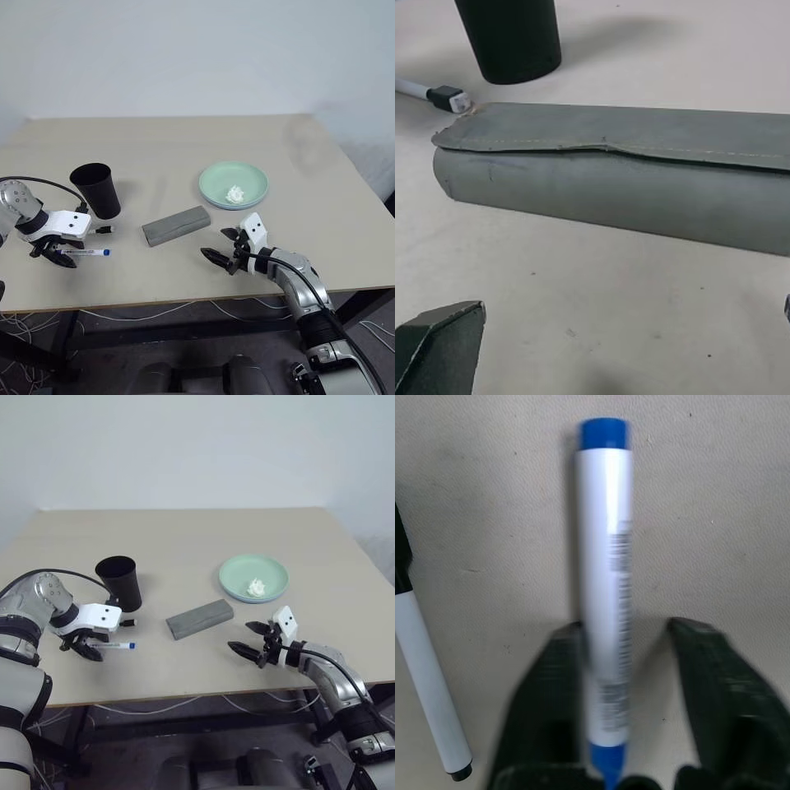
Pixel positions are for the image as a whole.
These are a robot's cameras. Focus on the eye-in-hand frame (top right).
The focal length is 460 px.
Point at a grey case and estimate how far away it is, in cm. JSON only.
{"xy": [624, 162], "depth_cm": 16.0}
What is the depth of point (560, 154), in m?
0.171
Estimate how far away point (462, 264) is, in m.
0.180
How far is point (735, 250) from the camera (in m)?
0.159
